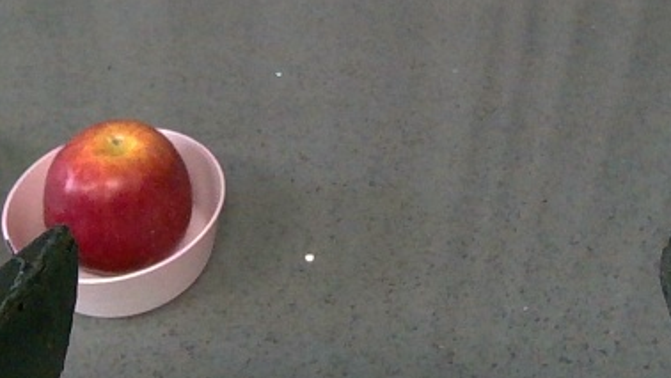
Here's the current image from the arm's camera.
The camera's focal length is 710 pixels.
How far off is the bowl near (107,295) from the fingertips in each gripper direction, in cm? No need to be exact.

left 11 centimeters / down 20 centimeters / forward 18 centimeters

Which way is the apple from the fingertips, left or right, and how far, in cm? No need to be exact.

left 10 centimeters

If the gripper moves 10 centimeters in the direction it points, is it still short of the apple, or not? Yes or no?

yes

